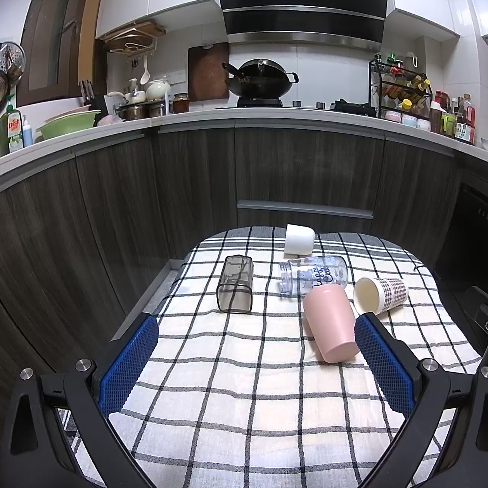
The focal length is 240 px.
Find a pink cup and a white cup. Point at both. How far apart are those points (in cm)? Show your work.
Pink cup: pixel (327, 306), depth ≈ 33.0 cm
White cup: pixel (298, 236), depth ≈ 52.4 cm
Difference across the image ≈ 11.0 cm
Depth difference = 52.4 - 33.0 = 19.4 cm
Distance = sqrt(difference across the image^2 + depth difference^2) = sqrt(11.0^2 + 19.4^2) = 22.3 cm
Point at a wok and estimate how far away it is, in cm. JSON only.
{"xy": [269, 84], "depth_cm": 89.4}
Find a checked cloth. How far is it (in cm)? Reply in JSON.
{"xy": [234, 399], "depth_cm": 26.1}
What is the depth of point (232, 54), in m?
1.103
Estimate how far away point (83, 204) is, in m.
0.596
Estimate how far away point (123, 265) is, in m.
0.847
